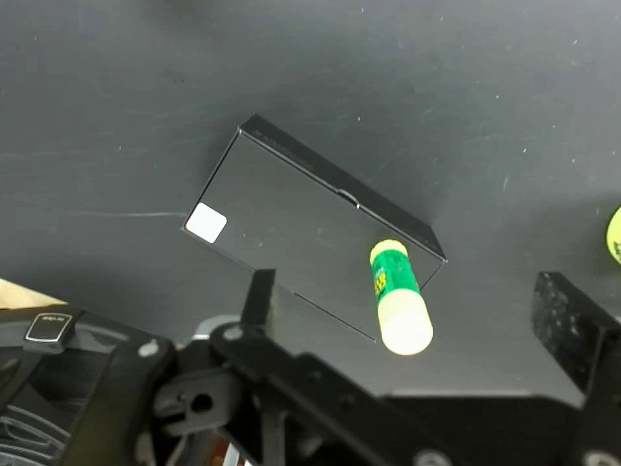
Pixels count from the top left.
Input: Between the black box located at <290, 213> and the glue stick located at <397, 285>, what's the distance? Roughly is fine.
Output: about 4 inches
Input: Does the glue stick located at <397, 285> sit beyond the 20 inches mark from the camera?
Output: no
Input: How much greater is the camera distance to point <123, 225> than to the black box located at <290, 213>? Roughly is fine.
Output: about 4 inches
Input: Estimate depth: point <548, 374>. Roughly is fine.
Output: about 20 inches
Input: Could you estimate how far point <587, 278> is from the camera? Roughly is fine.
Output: about 18 inches
